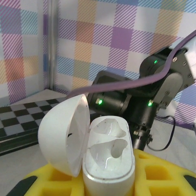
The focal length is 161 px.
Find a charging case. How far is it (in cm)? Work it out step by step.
Position in the image: (110, 161)
Endpoints: (48, 112), (134, 177)
Size in the image = sqrt((134 - 48)^2 + (177 - 112)^2) = 108 px
Physical size ≈ 4.0 cm
Depth = focal length * physical size / size in the image = 161 * 4.0 / 108 = 6.0 cm
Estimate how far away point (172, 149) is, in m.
0.513
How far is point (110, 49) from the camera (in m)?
0.727
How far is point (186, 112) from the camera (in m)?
0.710
